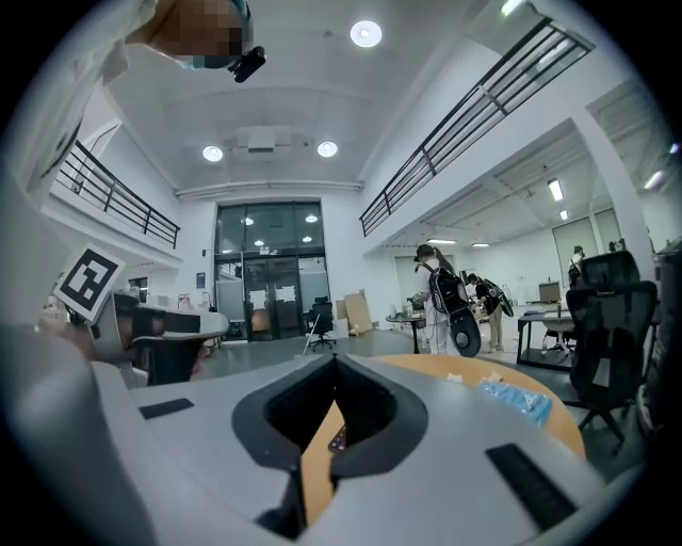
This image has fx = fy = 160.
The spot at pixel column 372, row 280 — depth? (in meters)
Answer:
About 4.9 meters.
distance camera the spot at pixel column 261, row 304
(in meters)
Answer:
About 4.2 meters.
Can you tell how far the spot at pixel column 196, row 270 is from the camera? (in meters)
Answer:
About 3.5 meters.
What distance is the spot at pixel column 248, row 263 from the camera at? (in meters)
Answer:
About 4.3 meters.
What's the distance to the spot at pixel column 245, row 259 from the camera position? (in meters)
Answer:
About 4.3 meters.
